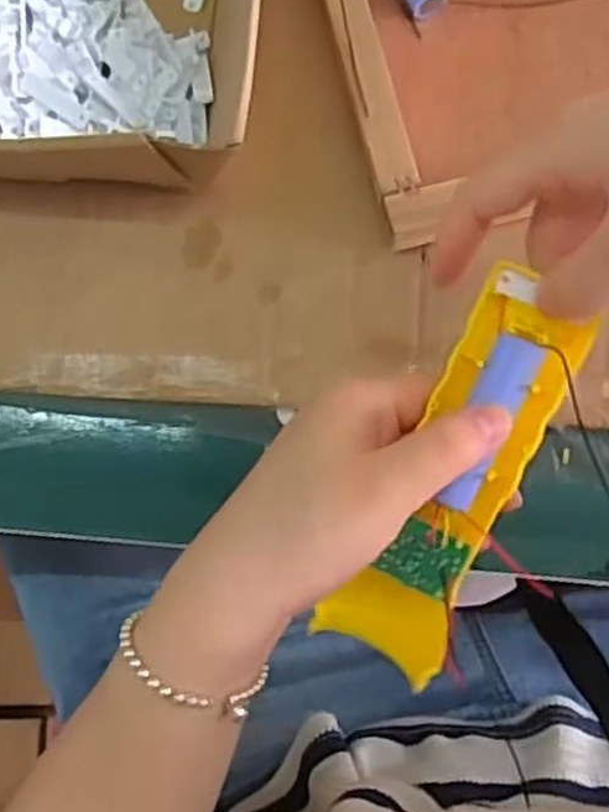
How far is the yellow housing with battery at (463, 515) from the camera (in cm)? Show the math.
Edges: (528, 270), (339, 634)
Real span ~ 15.5 cm
Span in the image = sqrt((528 - 339)**2 + (634 - 270)**2) = 410 px
Focal length ~ 860 px
Depth = focal length * real span / span in the image = 860 * 15.5 / 410 = 32.5 cm
